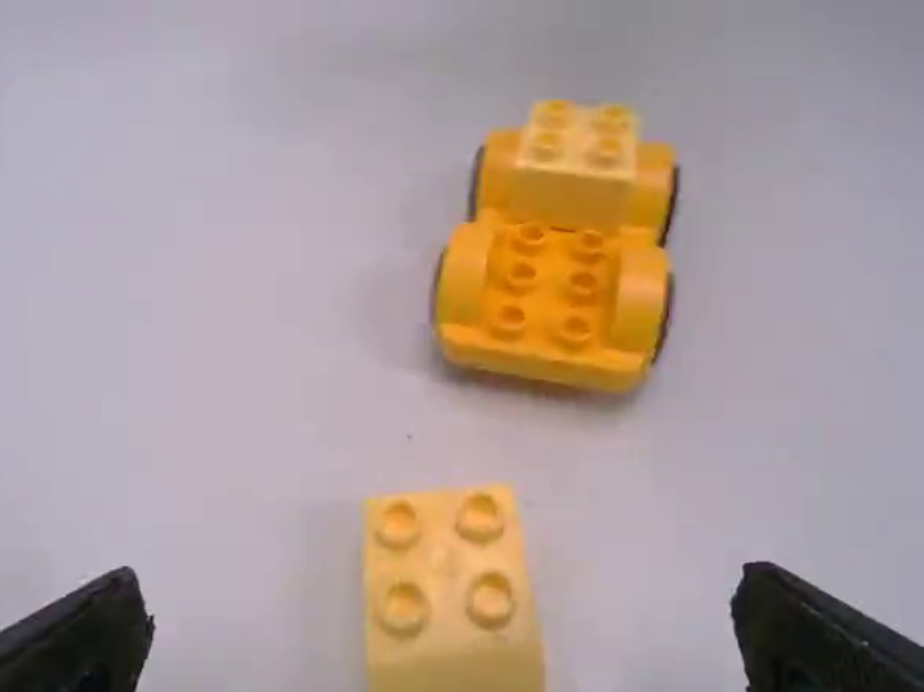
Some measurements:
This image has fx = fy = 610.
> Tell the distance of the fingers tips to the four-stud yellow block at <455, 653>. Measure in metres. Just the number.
0.019
